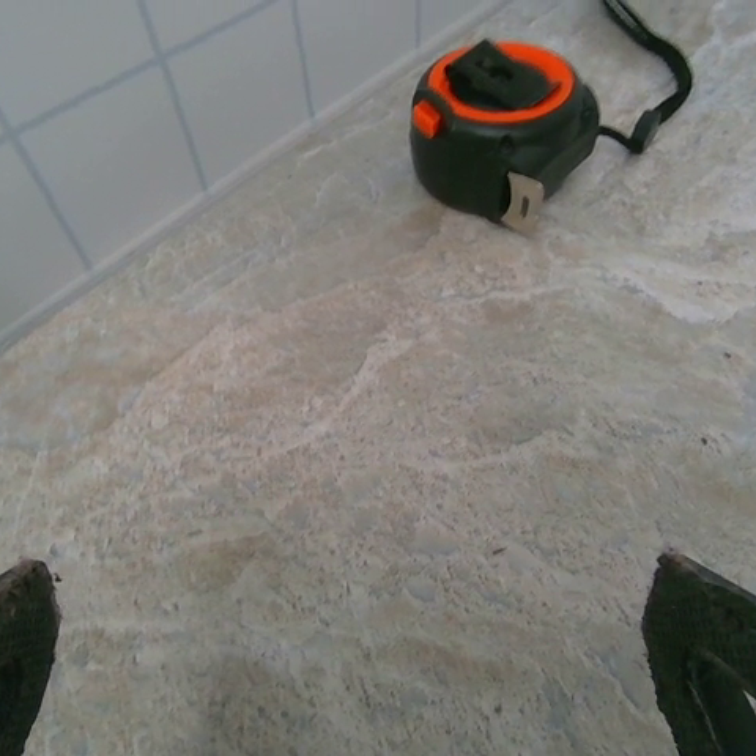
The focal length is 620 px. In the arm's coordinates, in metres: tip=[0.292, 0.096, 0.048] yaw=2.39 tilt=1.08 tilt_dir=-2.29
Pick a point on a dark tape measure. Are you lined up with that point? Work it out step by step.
Dark tape measure: at (503, 128)
Going straight down, the gripper lands at: (366, 654)
Gap right in the picture: about 0.044 m
Gap up in the picture: about 0.136 m
Picture right, in the arm's axes = (cos(yaw), sin(yaw)) = (cos(2.39), sin(2.39)) = (-0.731, 0.683)
Picture up, in the arm's axes = (-sin(yaw), cos(yaw)) = (-0.683, -0.731)
Move = gap right * picture right + gap up * picture up = 0.044 * (-0.731, 0.683) + 0.136 * (-0.683, -0.731) = (-0.125, -0.069) m
New position = tip + move = (0.292, 0.096) + (-0.125, -0.069) = (0.167, 0.027) m
Distance to move = sqrt((-0.125)^2 + (-0.069)^2) = 0.143 m
Lined up (within 0.02 m)? 0.143 >= 0.02, so no
